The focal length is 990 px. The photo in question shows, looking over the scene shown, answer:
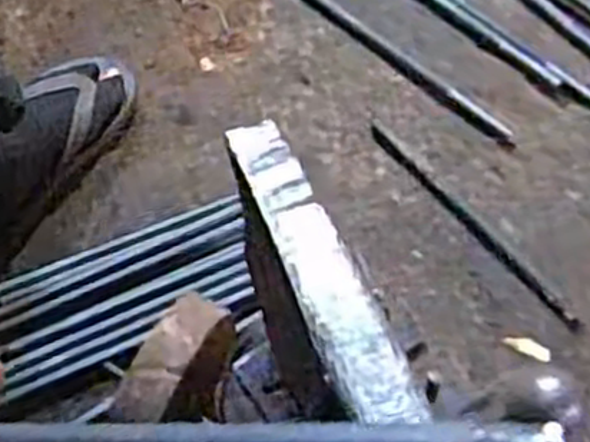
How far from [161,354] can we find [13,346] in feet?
0.71

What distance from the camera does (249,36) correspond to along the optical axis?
43.99 inches

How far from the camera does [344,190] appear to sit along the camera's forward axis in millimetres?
1045

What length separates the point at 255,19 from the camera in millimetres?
1126

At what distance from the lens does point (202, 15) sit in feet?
3.70

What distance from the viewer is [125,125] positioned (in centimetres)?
101.3

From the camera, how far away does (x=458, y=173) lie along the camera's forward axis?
3.452 ft

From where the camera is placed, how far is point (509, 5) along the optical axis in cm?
117.8

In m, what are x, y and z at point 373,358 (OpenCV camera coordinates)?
(0.043, 0.077, 0.579)

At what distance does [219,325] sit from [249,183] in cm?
18.9

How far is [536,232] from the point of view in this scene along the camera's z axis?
41.14 inches

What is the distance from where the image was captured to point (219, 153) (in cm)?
102.5

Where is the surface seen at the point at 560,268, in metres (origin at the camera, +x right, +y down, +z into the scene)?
(0.259, 0.044, 1.027)

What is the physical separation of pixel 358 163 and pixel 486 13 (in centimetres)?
26.5

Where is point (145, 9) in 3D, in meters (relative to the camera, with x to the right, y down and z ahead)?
(-0.173, -0.245, 1.121)
